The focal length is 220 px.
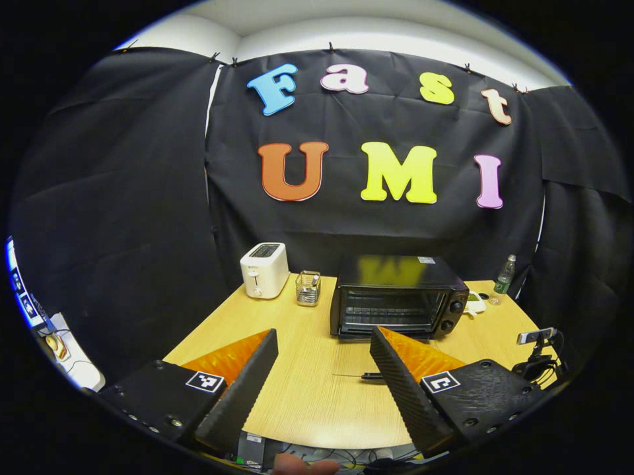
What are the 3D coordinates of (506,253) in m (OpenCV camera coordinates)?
(0.910, 0.082, 0.711)

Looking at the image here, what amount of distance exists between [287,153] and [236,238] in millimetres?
477

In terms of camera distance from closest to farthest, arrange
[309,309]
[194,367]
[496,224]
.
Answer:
[194,367]
[309,309]
[496,224]

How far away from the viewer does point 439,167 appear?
72.8 centimetres

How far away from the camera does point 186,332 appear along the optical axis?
68.5 centimetres

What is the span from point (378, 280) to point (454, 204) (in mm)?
604

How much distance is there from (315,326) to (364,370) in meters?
0.196

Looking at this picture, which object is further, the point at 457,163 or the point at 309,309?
the point at 457,163

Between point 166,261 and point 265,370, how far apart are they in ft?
2.409

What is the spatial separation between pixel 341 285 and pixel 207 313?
73.3 cm

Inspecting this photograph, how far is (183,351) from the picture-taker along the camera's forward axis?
358mm

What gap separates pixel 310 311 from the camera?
579 millimetres

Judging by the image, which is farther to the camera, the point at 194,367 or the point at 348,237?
the point at 348,237

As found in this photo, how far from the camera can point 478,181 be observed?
2.252 ft

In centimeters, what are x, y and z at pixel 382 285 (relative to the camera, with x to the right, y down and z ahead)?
(13.1, 11.2, 40.2)

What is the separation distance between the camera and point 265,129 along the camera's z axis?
78.1 cm

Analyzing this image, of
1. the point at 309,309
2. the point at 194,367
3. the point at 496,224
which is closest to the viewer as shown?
the point at 194,367

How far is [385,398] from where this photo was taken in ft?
0.898

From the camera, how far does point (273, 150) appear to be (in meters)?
0.800

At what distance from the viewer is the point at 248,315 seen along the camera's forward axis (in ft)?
1.796

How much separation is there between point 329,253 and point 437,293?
53.5 centimetres

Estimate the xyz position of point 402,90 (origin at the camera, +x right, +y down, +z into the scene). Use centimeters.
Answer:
(35.9, -74.3, 65.6)
